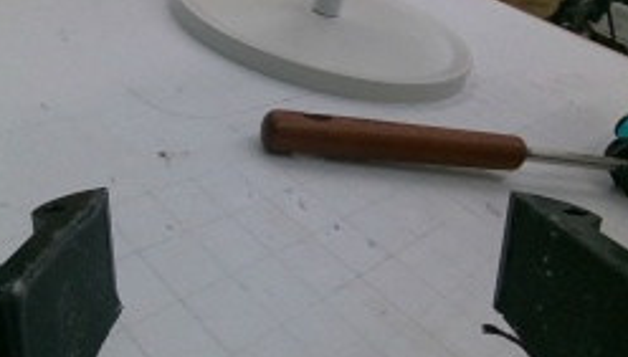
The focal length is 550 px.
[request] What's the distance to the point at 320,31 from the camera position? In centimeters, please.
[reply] About 35.4 cm
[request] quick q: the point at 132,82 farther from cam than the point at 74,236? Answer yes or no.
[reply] Yes
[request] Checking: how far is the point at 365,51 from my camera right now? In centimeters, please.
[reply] About 34.4 cm
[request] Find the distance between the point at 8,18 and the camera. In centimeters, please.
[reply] About 28.1 cm
